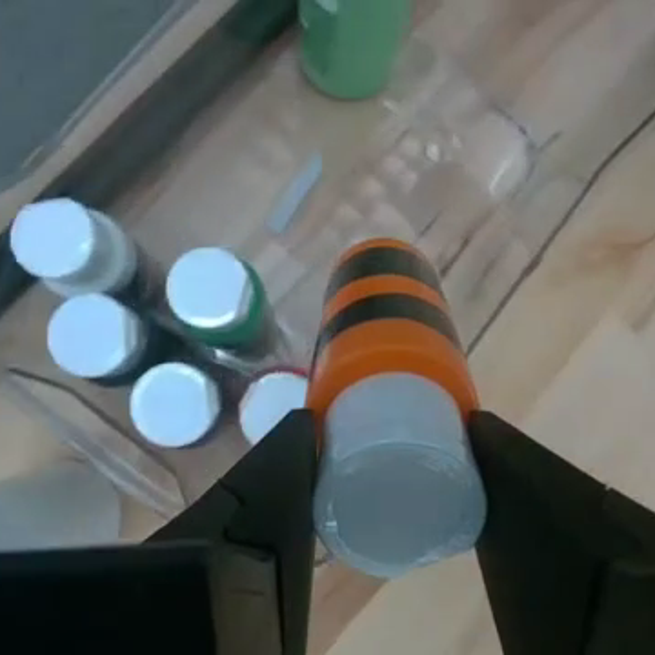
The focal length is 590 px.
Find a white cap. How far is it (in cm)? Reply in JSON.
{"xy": [175, 403], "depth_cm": 18.5}
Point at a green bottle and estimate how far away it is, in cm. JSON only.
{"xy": [353, 28], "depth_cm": 23.9}
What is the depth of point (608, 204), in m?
0.32
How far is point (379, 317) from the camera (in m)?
0.11
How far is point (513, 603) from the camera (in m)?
0.09
